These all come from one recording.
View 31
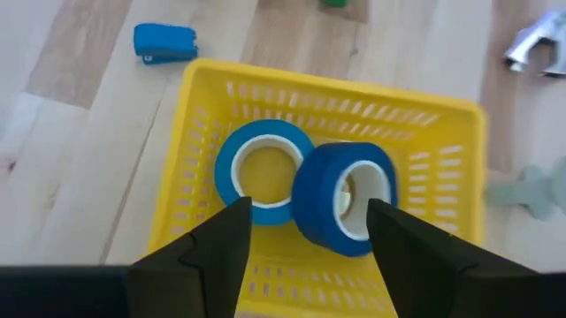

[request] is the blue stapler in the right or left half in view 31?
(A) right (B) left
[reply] B
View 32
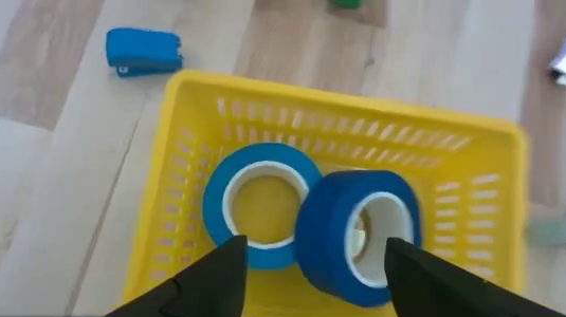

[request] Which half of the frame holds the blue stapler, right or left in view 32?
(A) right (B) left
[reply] B
